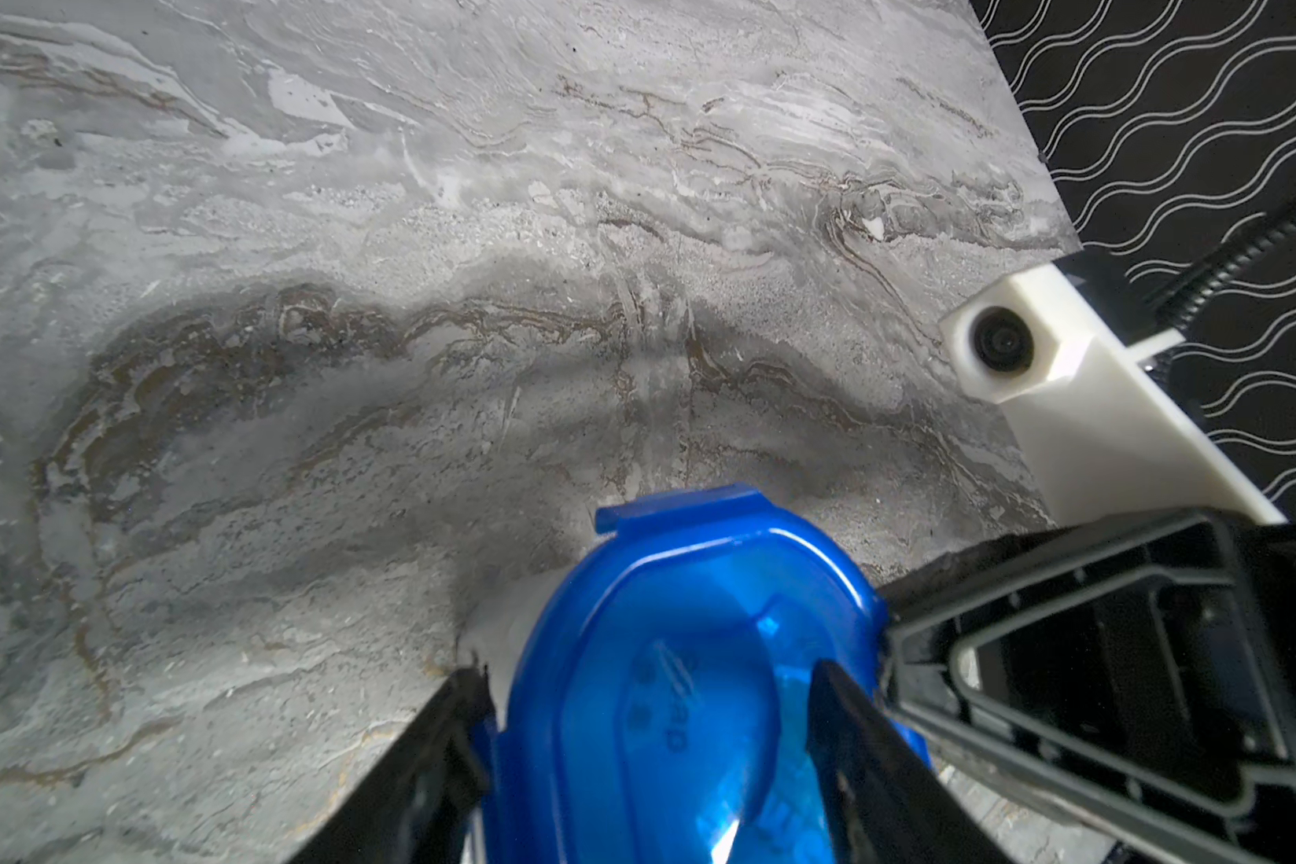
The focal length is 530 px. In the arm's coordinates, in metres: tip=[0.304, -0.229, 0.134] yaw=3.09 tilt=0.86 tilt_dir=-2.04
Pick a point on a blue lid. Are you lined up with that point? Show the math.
Blue lid: pixel (654, 770)
Spot straight below the gripper: (511, 630)
Gap right in the image ≈ 0.003 m
Gap up in the image ≈ -0.012 m
Image right, in the arm's axes = (cos(yaw), sin(yaw)) = (cos(3.09), sin(3.09)) = (-0.999, 0.052)
Image up, in the arm's axes = (-sin(yaw), cos(yaw)) = (-0.052, -0.999)
Move = gap right × image right + gap up × image up = 0.003 × (-0.999, 0.052) + (-0.012) × (-0.052, -0.999) = (-0.002, 0.012) m
Goal = tip + move = (0.304, -0.229) + (-0.002, 0.012) = (0.302, -0.217) m
Length of the move = √((-0.002)² + 0.012²) = 0.012 m
Lined up (within 0.02 m)? 0.012 < 0.02, so yes
